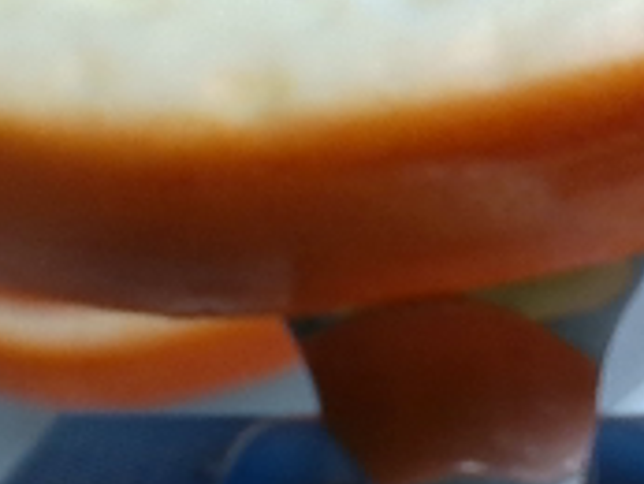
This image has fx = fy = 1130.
From this vantage point, how far off is point column 46, row 385? Use meters. Answer: The range from the camera to point column 46, row 385 is 0.153m.
i need the depth for point column 50, row 370
Use meters. Answer: The depth at point column 50, row 370 is 0.151m.
What depth would a depth sensor at the camera report for point column 5, row 325? Use meters. Answer: Seen from the camera, point column 5, row 325 lies at a depth of 0.150m.
How far does the camera sit from point column 31, row 351? Use meters. Answer: The camera is separated from point column 31, row 351 by 0.150m.
I'd like the distance from the camera to point column 135, row 374. Use meters. Answer: The distance between the lens and point column 135, row 374 is 0.151m.
